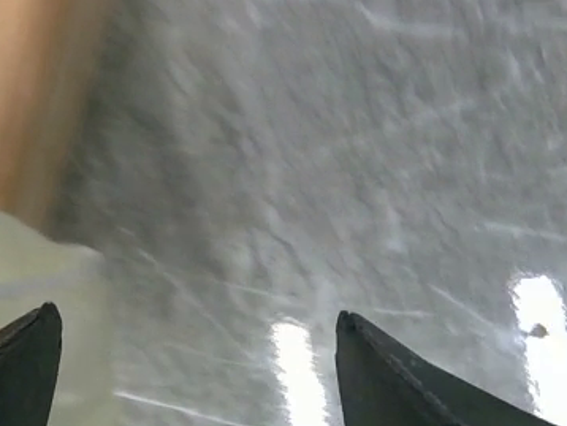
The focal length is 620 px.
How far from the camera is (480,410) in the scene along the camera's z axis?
0.291 feet

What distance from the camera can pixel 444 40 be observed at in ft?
1.037

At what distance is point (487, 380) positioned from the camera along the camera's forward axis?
319 millimetres

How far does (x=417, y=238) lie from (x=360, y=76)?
86mm

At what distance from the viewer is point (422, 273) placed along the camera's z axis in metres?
0.320

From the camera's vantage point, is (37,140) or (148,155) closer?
(37,140)

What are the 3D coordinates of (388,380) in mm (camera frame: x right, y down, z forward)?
(17, 28, 103)

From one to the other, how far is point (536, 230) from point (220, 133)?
164 millimetres

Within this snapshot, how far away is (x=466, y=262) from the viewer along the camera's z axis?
1.043 feet

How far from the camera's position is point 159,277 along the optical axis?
0.335 m

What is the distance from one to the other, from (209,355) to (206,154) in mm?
109

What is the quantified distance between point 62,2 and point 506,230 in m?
0.239

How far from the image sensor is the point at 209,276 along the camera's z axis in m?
0.332

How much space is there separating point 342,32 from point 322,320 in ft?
0.483

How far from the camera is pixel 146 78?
333mm

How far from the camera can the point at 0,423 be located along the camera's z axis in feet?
0.341

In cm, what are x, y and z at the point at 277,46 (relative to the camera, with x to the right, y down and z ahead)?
(-0.4, -8.5, 32.5)

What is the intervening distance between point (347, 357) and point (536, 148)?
213 millimetres

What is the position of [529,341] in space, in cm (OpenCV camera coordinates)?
(12.1, 6.4, 31.6)

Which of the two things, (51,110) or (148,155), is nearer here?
(51,110)
